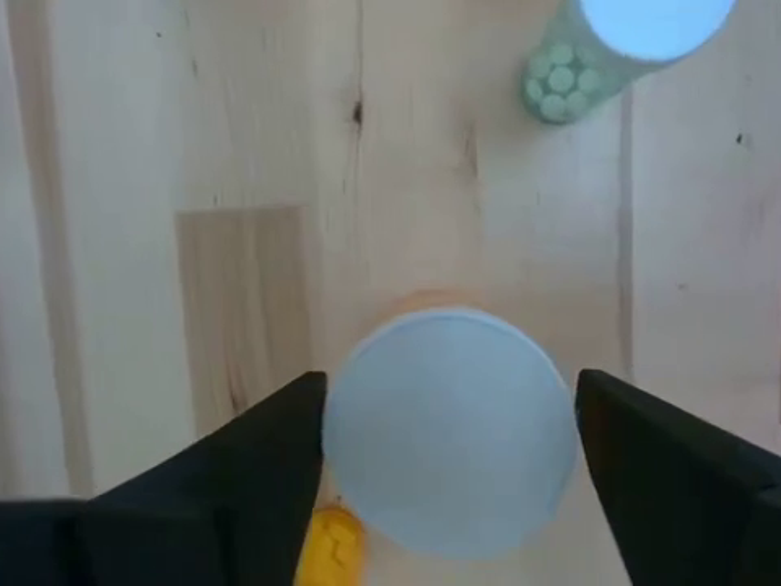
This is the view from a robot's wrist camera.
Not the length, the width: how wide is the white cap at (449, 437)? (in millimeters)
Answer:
The white cap at (449, 437) has a width of 46 mm.
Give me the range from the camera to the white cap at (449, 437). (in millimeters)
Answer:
Seen from the camera, the white cap at (449, 437) lies at a depth of 97 mm.
